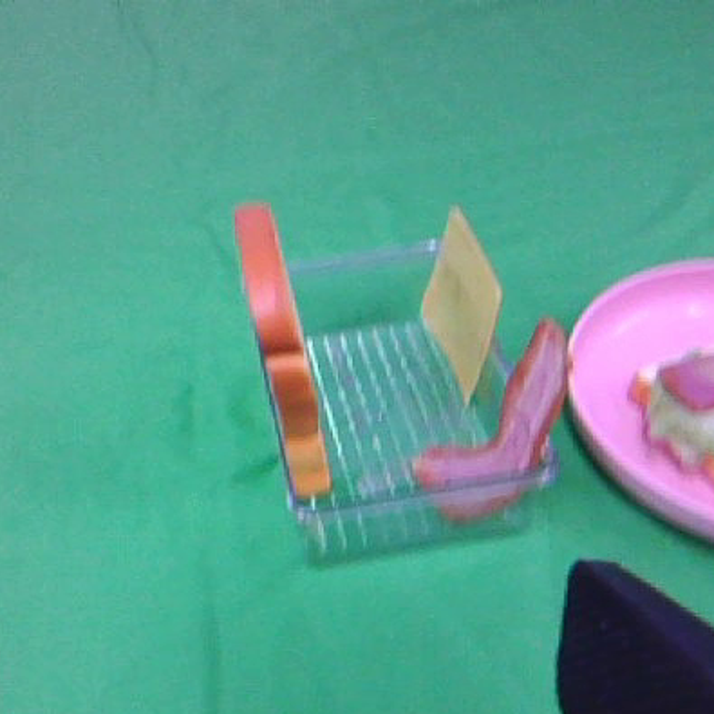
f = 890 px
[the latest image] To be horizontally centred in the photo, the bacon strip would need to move left.
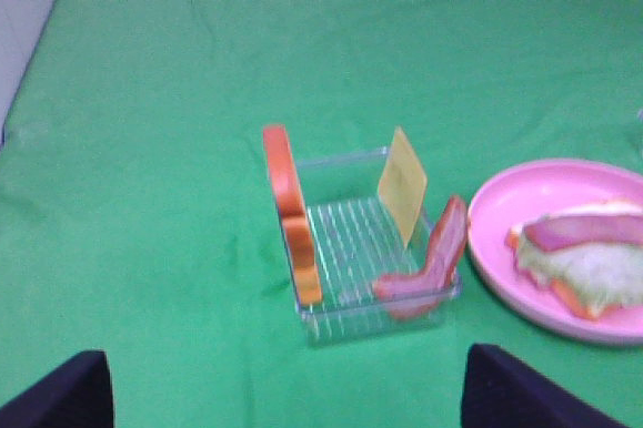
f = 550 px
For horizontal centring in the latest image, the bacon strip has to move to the left.
